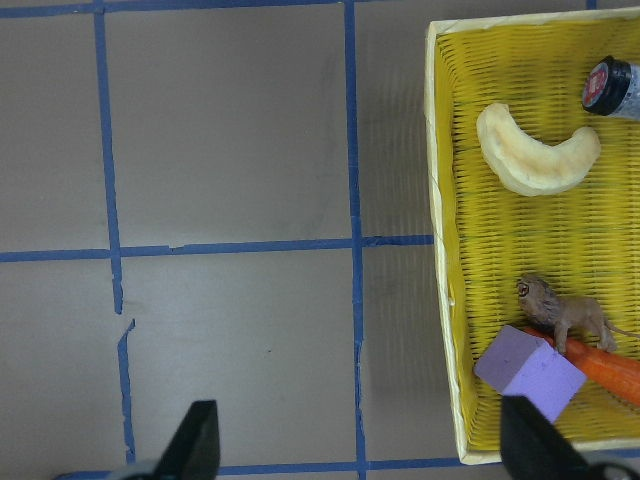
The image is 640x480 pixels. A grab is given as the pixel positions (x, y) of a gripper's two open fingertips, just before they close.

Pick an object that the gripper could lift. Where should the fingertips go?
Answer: [[517, 207], [537, 131]]

